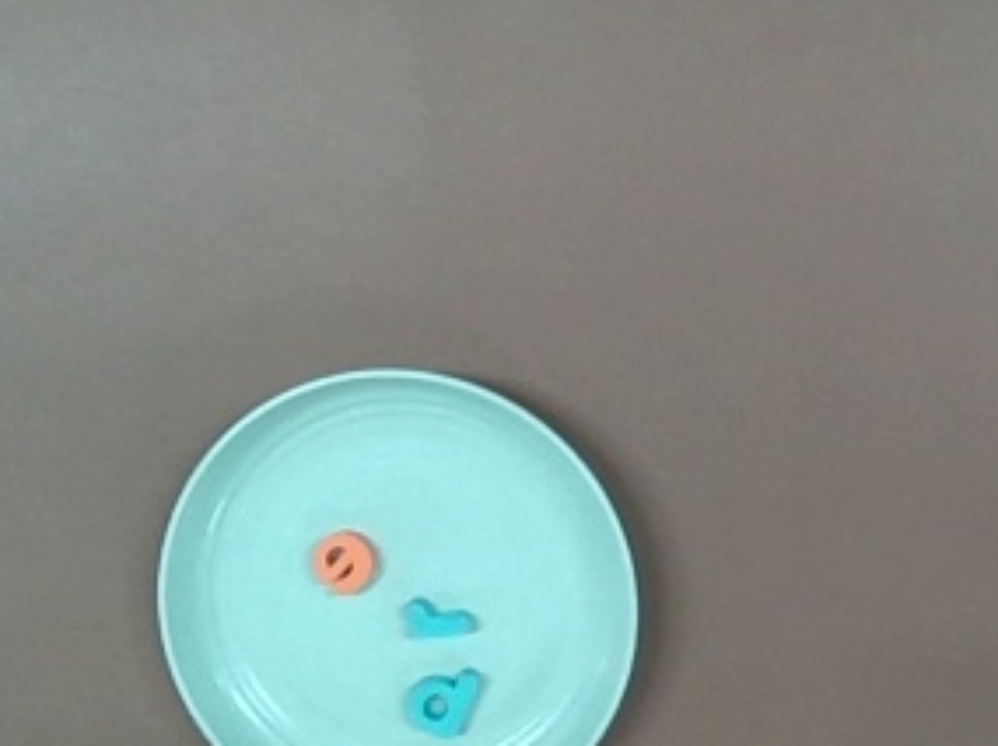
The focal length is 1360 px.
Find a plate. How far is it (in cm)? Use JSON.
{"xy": [418, 698], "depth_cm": 57.9}
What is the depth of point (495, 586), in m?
0.574
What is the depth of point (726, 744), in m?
0.586
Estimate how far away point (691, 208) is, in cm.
55.1
